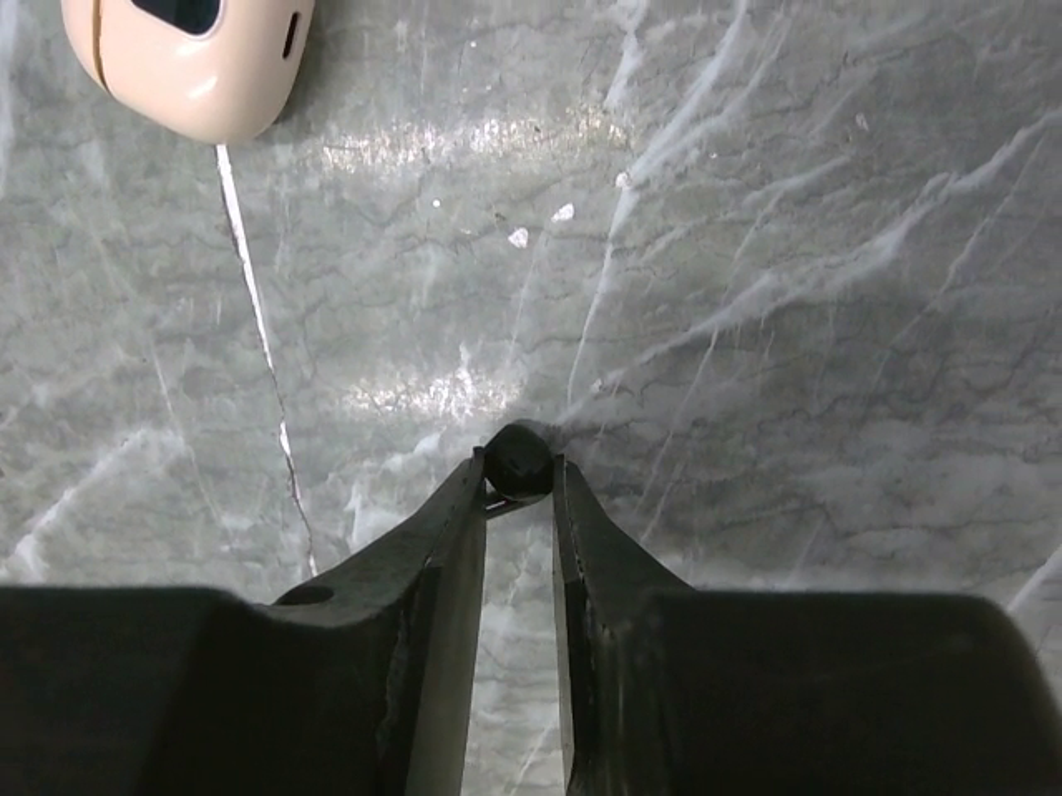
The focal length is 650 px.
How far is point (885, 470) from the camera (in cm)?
13.3
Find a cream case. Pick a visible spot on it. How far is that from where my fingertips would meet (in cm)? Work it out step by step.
Where the fingertips would meet: at (520, 475), depth ≈ 14.9 cm
Cream case: at (208, 67), depth ≈ 11.8 cm
Ahead = object depth - fingertip depth = 11.8 - 14.9 = -3.1 cm
Right of the fingertips ≈ -5.6 cm
Down from the fingertips ≈ -7.8 cm
Straight-line distance = √(ahead² + right² + down²) = √((-3.1)² + (-5.6)² + (-7.8)²) = 10.1 cm
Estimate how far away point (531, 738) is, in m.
0.19
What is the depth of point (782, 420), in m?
0.14
